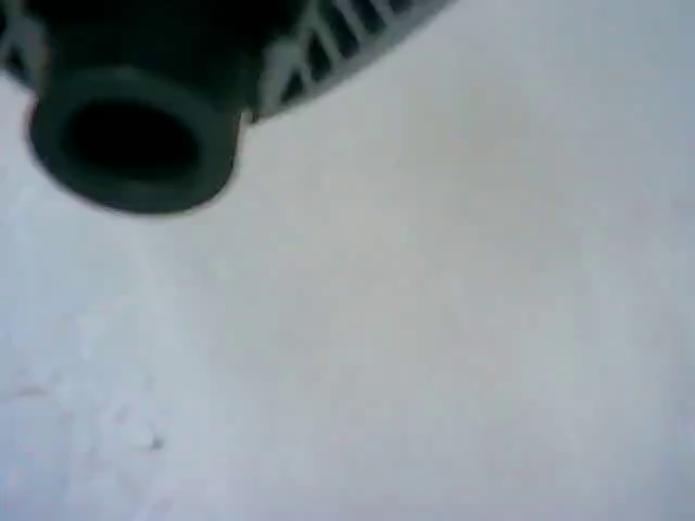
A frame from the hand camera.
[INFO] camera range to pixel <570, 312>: 18cm.
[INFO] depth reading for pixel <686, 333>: 17cm.
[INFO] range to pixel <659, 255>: 17cm.
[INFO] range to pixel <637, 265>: 17cm.
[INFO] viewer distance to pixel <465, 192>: 19cm.
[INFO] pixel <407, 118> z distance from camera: 19cm.
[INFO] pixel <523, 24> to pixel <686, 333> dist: 12cm.
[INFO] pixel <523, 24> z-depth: 18cm.
